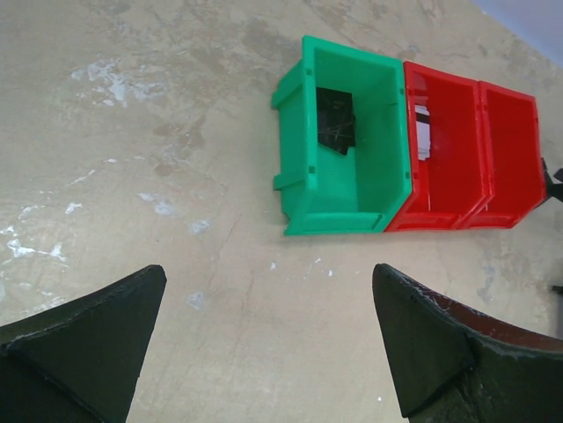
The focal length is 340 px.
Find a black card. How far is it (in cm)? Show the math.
Pixel: (335, 123)
Opposite edges: (336, 91), (336, 152)
Apparent size = 152 − 91 = 61 px
Real size ≈ 7.0 cm
Depth = focal length × real size / apparent size = 340 × 7.0 / 61 = 39.0 cm
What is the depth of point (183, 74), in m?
0.336
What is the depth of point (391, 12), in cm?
46.6
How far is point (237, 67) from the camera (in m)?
0.362
